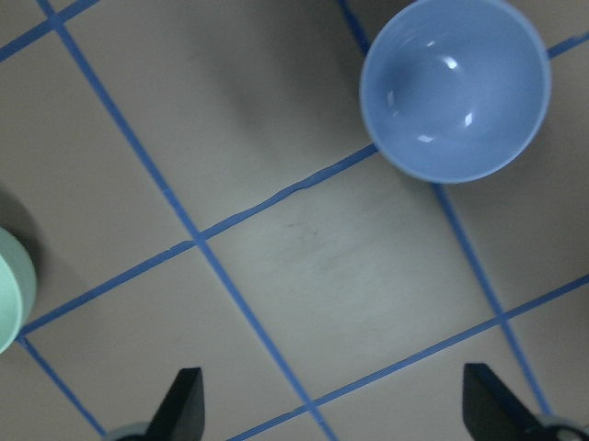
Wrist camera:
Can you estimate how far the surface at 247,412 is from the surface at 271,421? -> approx. 3.0 centimeters
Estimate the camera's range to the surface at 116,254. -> approx. 44.2 centimeters
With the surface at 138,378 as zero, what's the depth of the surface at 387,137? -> approx. -10.1 centimeters
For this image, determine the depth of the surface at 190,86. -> approx. 39.9 centimeters
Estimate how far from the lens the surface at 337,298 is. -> approx. 45.8 centimeters
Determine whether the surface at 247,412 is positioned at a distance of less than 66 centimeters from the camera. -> yes
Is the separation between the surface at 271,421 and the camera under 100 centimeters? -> yes
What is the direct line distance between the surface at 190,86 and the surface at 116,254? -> approx. 18.7 centimeters
